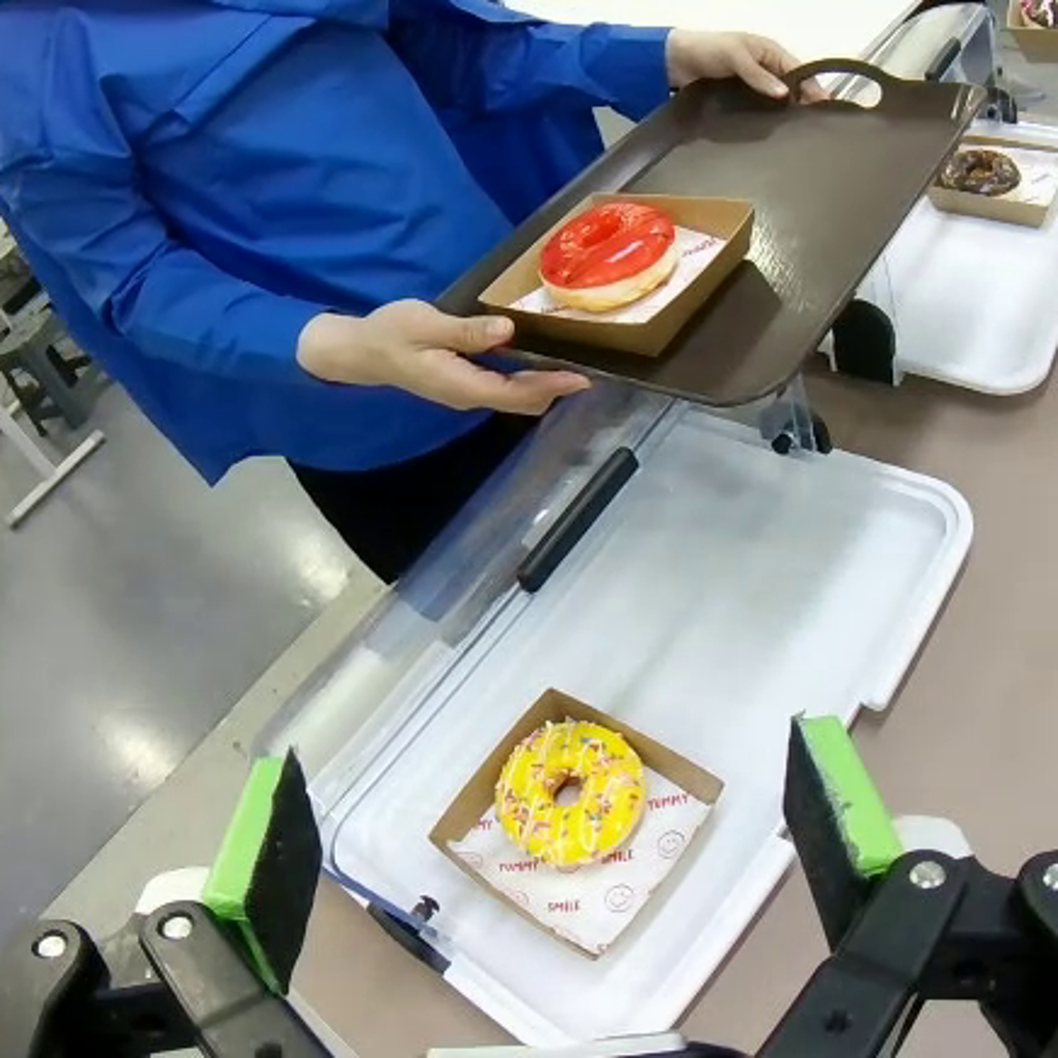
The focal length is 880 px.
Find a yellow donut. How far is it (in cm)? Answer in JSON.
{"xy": [593, 755], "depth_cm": 52.3}
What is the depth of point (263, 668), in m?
2.013
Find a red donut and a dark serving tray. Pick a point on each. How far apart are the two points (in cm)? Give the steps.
Red donut: at (607, 256), depth ≈ 53.8 cm
Dark serving tray: at (831, 171), depth ≈ 58.7 cm
Offset in the image plane ≈ 19.4 cm
Depth offset = 58.7 - 53.8 = 4.9 cm
Straight-line distance = sqrt(offset in the image plane^2 + depth offset^2) = sqrt(19.4^2 + 4.9^2) = 20.0 cm
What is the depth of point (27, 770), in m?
2.030
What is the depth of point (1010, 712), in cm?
47.2
